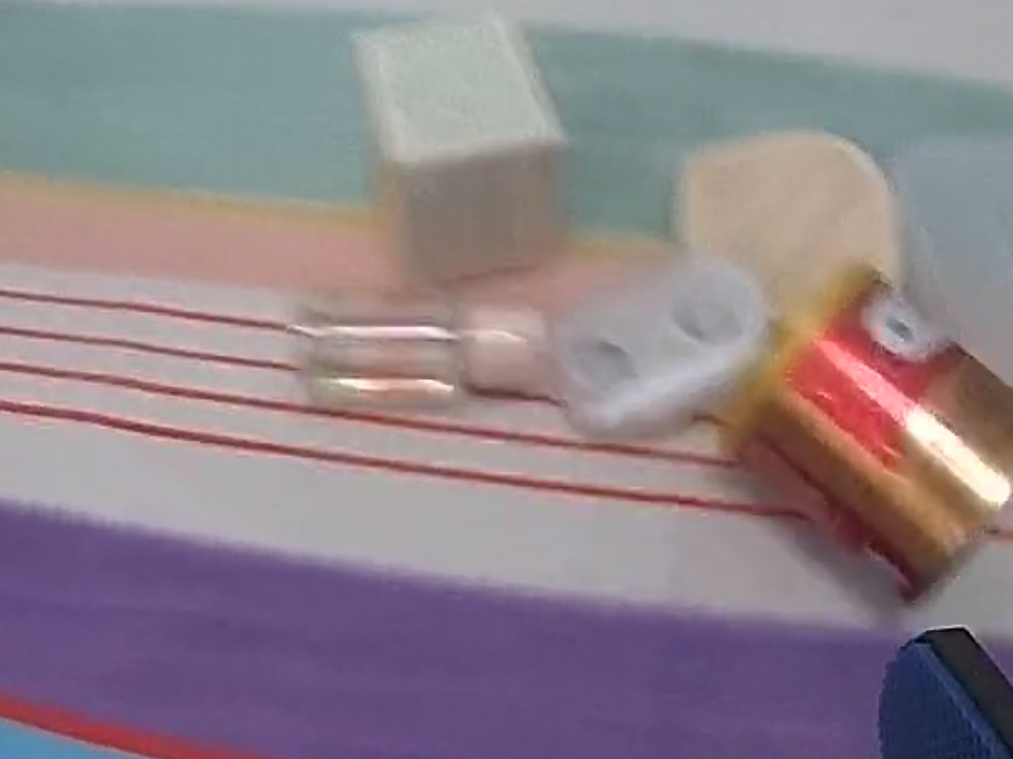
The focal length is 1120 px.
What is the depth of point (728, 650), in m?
0.246
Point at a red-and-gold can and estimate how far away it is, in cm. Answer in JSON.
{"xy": [866, 414], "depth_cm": 22.3}
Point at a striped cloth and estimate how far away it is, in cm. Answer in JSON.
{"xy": [472, 743], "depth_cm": 23.9}
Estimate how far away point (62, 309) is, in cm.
31.2
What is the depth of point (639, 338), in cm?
27.5
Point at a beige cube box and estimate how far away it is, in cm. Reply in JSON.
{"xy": [463, 129], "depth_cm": 27.1}
